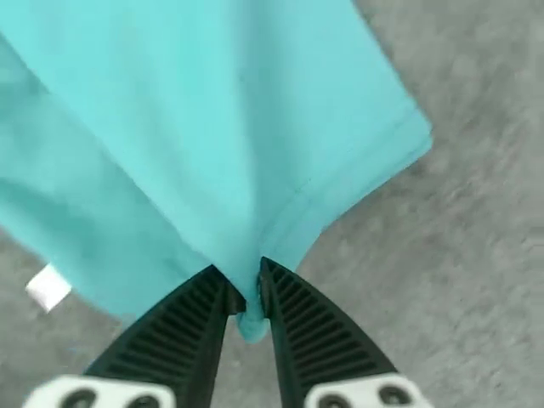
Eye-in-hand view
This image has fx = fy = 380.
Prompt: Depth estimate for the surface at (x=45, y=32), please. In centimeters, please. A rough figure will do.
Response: Somewhere near 14 cm.

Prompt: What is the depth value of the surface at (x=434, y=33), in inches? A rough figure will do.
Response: 7 in or so.

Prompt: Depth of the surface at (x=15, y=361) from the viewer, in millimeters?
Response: About 189 mm from the camera.

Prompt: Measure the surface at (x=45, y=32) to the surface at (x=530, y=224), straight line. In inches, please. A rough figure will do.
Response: Roughly 10 in in a straight line.

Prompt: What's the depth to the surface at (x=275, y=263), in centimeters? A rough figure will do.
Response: Depth: 13 cm.

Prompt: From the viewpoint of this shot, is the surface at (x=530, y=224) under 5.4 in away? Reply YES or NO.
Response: NO

